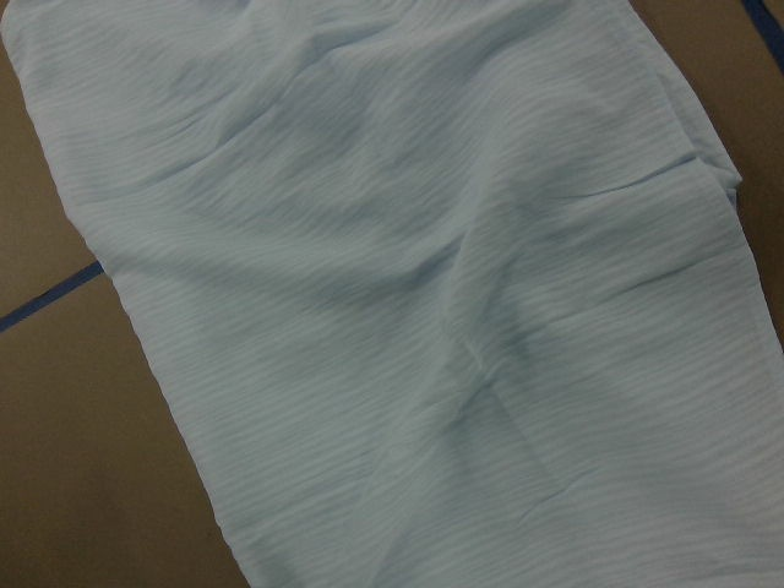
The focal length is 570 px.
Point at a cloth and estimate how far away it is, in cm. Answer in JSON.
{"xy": [420, 248], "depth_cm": 33.4}
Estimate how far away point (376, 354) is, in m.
0.338
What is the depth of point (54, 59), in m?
0.408
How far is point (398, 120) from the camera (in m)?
0.340
